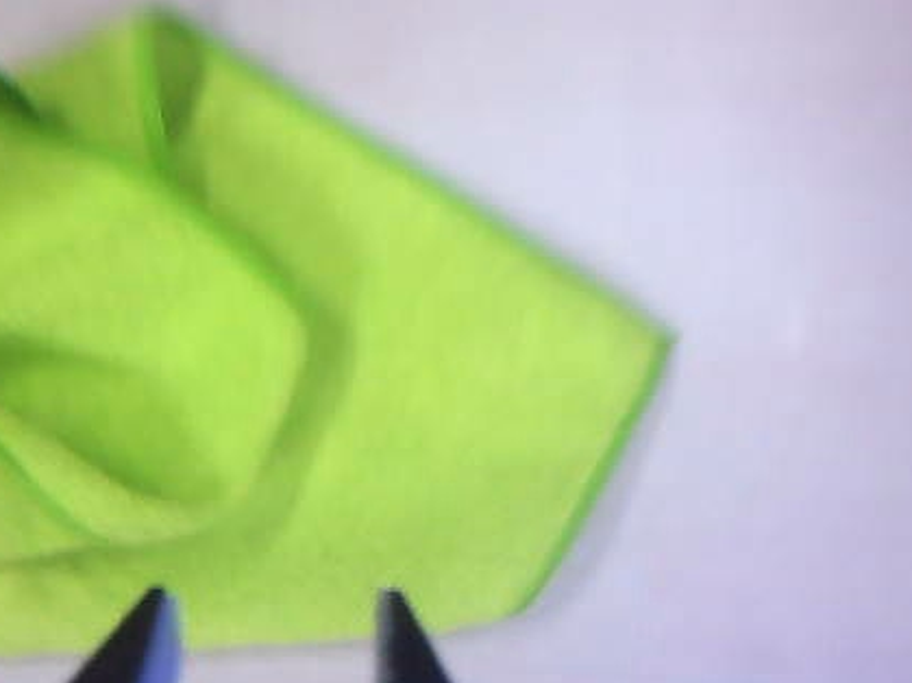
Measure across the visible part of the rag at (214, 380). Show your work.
Real span ~ 17.1 cm
Edge pixels: (203, 34), (223, 647)
Span in pixels = sqrt((223 - 203)**2 + (647 - 34)**2) = 613 px
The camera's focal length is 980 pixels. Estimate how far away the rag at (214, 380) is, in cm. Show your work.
Distance from the camera = focal length * real span / span in pixels = 980 * 17.1 / 613 = 27.3 cm
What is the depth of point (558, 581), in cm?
26.9
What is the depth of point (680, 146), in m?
0.296
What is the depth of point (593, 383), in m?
0.270
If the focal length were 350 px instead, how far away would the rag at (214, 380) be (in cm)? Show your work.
Distance from the camera = focal length * real span / span in pixels = 350 * 17.1 / 613 = 9.8 cm
